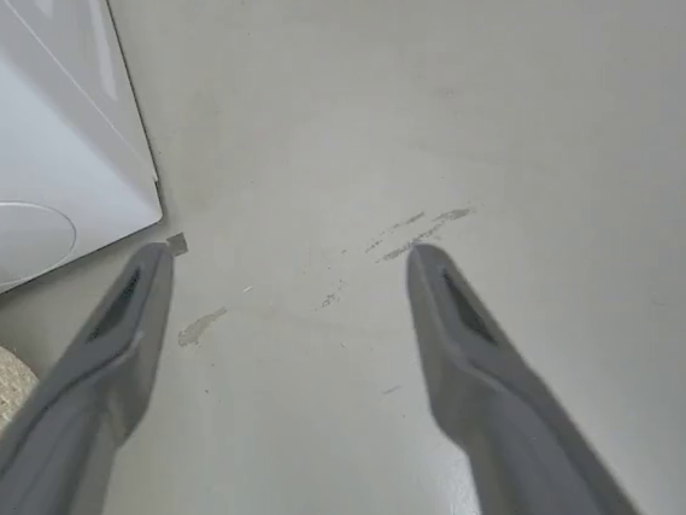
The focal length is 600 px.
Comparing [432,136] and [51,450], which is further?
[432,136]

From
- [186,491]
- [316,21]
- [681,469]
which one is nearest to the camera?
[681,469]

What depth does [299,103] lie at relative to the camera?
0.58 meters

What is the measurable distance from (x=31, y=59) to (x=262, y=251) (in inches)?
9.34

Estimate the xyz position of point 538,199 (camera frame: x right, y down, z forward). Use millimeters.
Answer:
(155, -48, 503)

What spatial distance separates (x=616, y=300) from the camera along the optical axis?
458 millimetres

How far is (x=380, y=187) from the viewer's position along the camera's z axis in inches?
20.79

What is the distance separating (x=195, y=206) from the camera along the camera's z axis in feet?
1.80

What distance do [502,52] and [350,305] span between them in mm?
273

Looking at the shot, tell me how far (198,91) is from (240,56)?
0.06m

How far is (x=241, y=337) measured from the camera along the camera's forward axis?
492 mm

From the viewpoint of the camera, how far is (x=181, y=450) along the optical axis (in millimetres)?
460

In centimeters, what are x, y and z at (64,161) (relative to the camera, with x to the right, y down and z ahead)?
(-19.3, -6.8, 39.4)

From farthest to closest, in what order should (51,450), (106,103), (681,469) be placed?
(106,103) → (681,469) → (51,450)

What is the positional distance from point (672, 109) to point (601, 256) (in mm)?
144

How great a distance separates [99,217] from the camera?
0.46 metres

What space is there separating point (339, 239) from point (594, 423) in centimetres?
23.7

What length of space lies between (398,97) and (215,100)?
18.3cm

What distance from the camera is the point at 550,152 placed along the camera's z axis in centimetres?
51.7

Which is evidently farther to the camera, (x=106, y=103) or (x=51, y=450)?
(x=106, y=103)

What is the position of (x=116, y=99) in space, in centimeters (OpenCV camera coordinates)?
(-20.9, -14.7, 52.8)

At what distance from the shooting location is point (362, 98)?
0.57m
